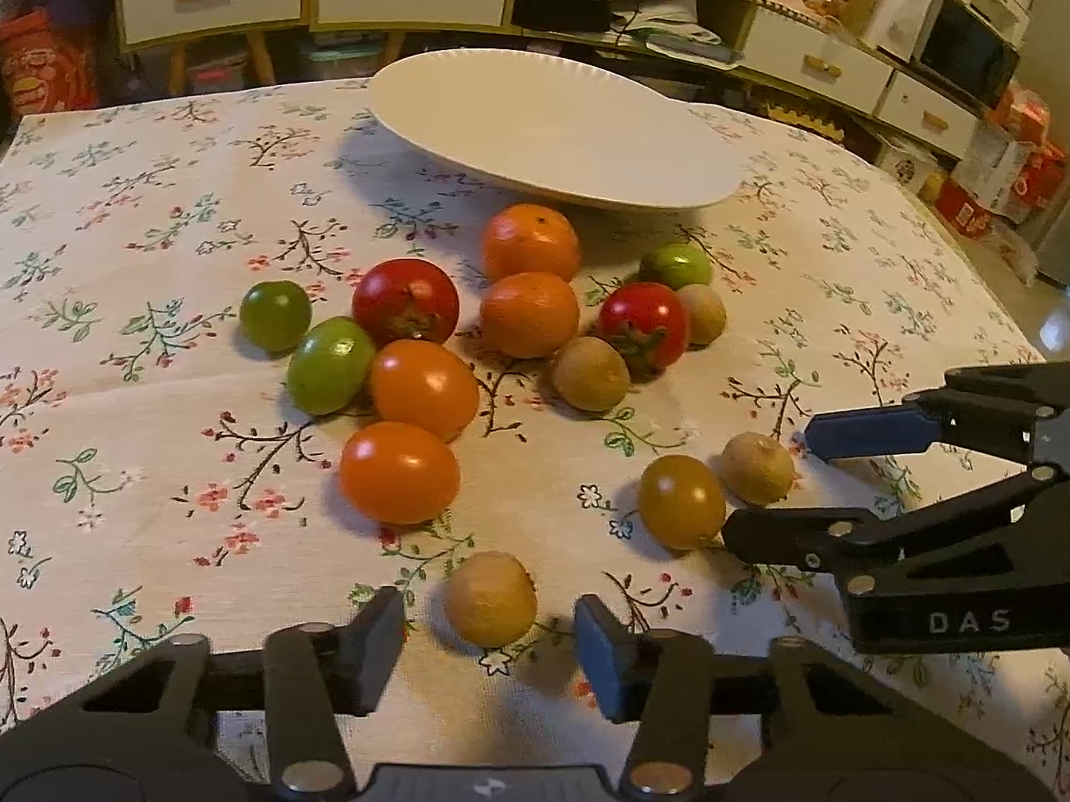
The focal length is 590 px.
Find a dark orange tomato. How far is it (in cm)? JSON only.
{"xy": [397, 472], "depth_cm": 16.7}
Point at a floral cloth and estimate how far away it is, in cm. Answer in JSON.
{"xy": [98, 475], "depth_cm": 17.5}
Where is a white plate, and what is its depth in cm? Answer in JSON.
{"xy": [556, 128], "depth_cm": 33.4}
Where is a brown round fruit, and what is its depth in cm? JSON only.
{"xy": [755, 464], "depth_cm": 19.1}
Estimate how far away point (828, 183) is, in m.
0.390
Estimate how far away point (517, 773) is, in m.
0.063
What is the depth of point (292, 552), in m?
0.173
